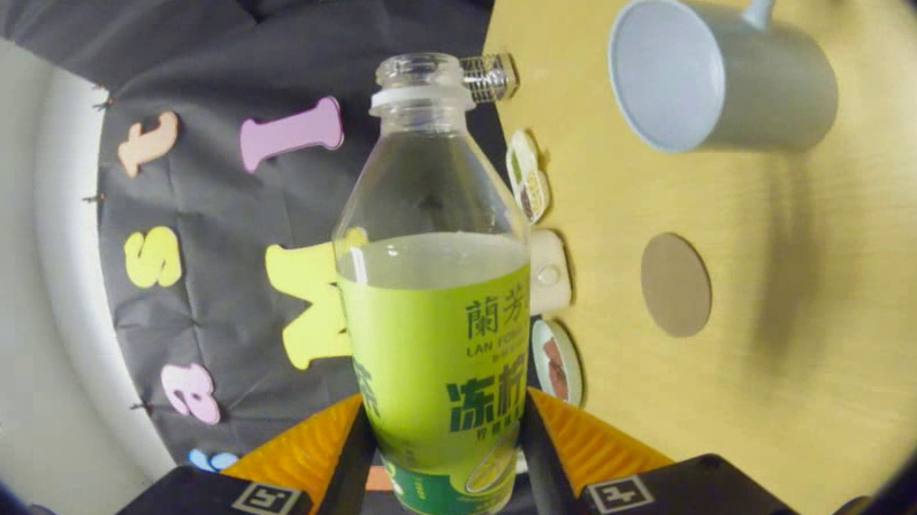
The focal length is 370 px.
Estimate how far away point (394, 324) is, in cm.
9.7
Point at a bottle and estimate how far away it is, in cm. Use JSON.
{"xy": [430, 237], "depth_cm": 9.5}
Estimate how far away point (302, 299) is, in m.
0.816
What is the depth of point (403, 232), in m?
0.095
